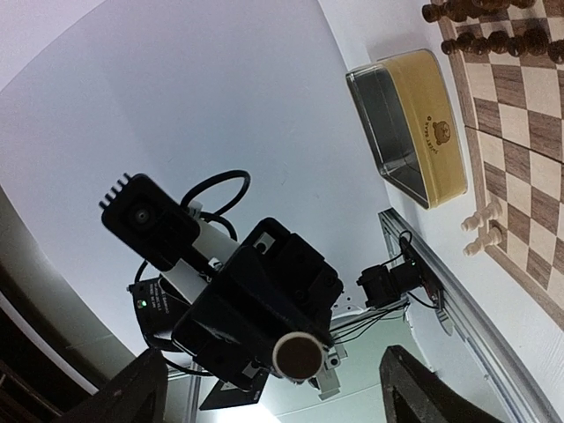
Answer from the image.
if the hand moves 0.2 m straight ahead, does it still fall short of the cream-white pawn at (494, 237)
no
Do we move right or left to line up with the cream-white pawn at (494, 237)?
right
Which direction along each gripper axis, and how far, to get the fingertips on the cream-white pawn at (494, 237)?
right 0.210 m, down 0.039 m, forward 0.137 m
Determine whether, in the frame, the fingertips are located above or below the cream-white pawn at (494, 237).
below
